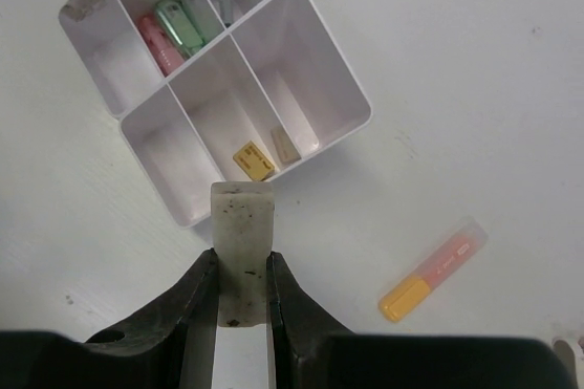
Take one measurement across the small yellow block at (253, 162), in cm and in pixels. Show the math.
Physical size ≈ 3.3 cm
Endpoints: (242, 149), (267, 177)
Apparent size = √((267 − 242)² + (177 − 149)²) = 38 px
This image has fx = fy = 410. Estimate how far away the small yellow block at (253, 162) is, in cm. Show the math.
Distance = focal length × physical size ÷ apparent size = 410 × 3.3 ÷ 38 = 35.6 cm
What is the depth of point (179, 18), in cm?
35.4
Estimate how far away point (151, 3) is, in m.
0.35
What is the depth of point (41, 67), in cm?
36.9
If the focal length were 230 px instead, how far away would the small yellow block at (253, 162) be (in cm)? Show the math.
Distance = focal length × physical size ÷ apparent size = 230 × 3.3 ÷ 38 = 20.0 cm
